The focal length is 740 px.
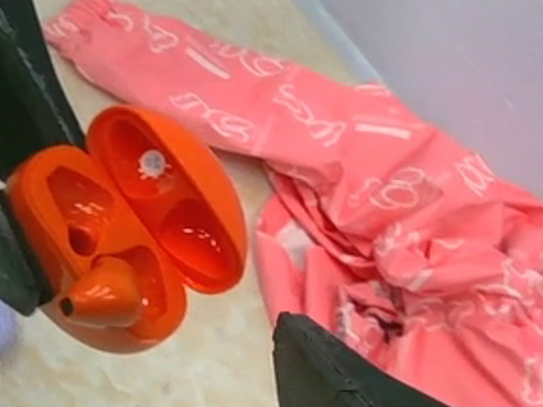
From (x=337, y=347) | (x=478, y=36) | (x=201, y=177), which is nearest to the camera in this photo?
(x=337, y=347)

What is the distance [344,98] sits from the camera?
2.094 ft

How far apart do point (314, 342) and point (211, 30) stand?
60.4 centimetres

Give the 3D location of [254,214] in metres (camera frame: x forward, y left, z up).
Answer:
(0.582, 0.015, -0.009)

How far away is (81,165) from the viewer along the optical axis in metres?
0.154

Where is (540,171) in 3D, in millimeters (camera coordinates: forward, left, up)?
(675, -228, 27)

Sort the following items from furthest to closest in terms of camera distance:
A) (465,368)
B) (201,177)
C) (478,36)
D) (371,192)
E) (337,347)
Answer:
(478,36) → (371,192) → (465,368) → (201,177) → (337,347)

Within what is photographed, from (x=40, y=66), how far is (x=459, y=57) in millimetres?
597

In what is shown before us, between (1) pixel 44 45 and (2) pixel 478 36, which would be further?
(2) pixel 478 36

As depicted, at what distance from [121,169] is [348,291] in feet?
1.256

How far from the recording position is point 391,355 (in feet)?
1.674

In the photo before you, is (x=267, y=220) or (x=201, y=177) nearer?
(x=201, y=177)

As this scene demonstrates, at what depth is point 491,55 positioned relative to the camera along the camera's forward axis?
26.84 inches

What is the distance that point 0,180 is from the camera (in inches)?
7.02

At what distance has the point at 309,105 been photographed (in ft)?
2.041

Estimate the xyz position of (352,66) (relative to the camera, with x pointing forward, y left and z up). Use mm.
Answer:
(768, -79, 138)

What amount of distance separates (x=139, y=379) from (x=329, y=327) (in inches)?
5.43

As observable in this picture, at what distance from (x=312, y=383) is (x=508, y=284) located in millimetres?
414

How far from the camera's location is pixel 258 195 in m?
0.596

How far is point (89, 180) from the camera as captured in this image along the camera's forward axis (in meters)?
0.154

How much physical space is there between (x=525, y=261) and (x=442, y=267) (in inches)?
4.57

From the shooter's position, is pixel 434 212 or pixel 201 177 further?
pixel 434 212

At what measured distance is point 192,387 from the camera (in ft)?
1.536
